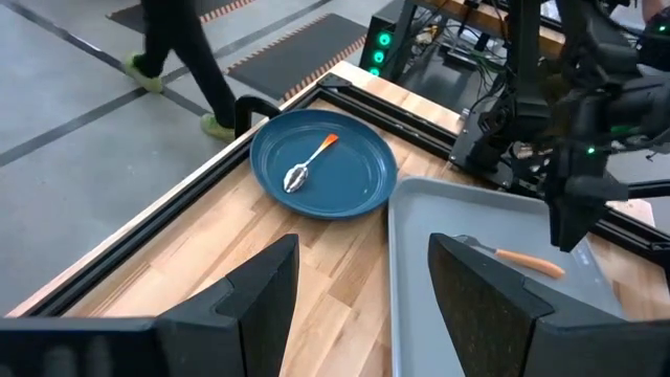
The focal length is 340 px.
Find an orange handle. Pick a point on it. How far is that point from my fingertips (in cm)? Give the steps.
Where the fingertips would meet: at (368, 251), depth ≈ 11.0 cm
Orange handle: at (527, 261), depth ≈ 53.9 cm
Ahead = object depth - fingertip depth = 53.9 - 11.0 = 42.9 cm
Right of the fingertips ≈ 29.4 cm
Down from the fingertips ≈ 9.2 cm
Total distance = sqrt(ahead^2 + right^2 + down^2) = sqrt(42.9^2 + 29.4^2 + 9.2^2) = 52.8 cm
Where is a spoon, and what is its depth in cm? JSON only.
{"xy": [296, 174], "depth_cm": 56.9}
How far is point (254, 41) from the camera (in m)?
2.655
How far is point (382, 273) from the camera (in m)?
0.492
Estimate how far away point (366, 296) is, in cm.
46.4
